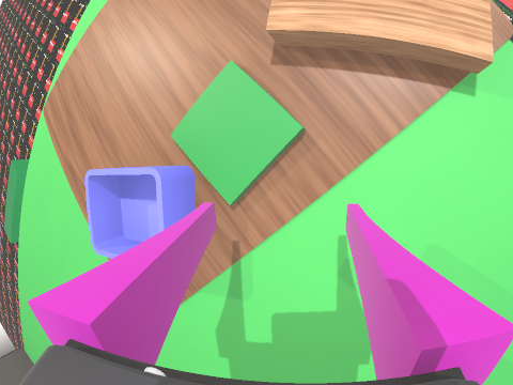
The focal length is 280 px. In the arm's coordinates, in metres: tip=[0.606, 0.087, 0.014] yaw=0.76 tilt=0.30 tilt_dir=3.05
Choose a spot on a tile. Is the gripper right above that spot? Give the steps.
Tile: at (235, 132)
Where the gripper would land: (299, 202)
Error right in the image: about -0.044 m
Error up in the image: about 0.050 m
Image right, in the arm's axes = (cos(yaw), sin(yaw)) = (cos(0.76), sin(0.76)) = (0.725, 0.689)
Image up, in the arm's axes = (-sin(yaw), cos(yaw)) = (-0.689, 0.725)
Move = error right * image right + error up * image up = -0.044 * (0.725, 0.689) + 0.050 * (-0.689, 0.725) = (-0.066, 0.006) m
New position = tip + move = (0.606, 0.087) + (-0.066, 0.006) = (0.540, 0.093) m
Distance to move = sqrt((-0.066)^2 + 0.006^2) = 0.066 m
Lined up (within 0.02 m)? 0.066 >= 0.02, so no
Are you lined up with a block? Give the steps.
Block: at (390, 28)
Where the gripper would land: (299, 202)
Error right in the image: about 0.063 m
Error up in the image: about 0.111 m
Image right, in the arm's axes = (cos(yaw), sin(yaw)) = (cos(0.76), sin(0.76)) = (0.725, 0.689)
Image up, in the arm's axes = (-sin(yaw), cos(yaw)) = (-0.689, 0.725)
Move = error right * image right + error up * image up = 0.063 * (0.725, 0.689) + 0.111 * (-0.689, 0.725) = (-0.031, 0.124) m
New position = tip + move = (0.606, 0.087) + (-0.031, 0.124) = (0.575, 0.211) m
Distance to move = sqrt((-0.031)^2 + 0.124^2) = 0.128 m
Lined up (within 0.02 m)? 0.128 >= 0.02, so no
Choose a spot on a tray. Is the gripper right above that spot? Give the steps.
Tray: at (135, 204)
Where the gripper would land: (299, 202)
Error right in the image: about -0.154 m
Error up in the image: about -0.008 m
Image right, in the arm's axes = (cos(yaw), sin(yaw)) = (cos(0.76), sin(0.76)) = (0.725, 0.689)
Image up, in the arm's axes = (-sin(yaw), cos(yaw)) = (-0.689, 0.725)
Move = error right * image right + error up * image up = -0.154 * (0.725, 0.689) + (-0.008) * (-0.689, 0.725) = (-0.106, -0.112) m
New position = tip + move = (0.606, 0.087) + (-0.106, -0.112) = (0.500, -0.025) m
Distance to move = sqrt((-0.106)^2 + (-0.112)^2) = 0.154 m
Lined up (within 0.02 m)? 0.154 >= 0.02, so no
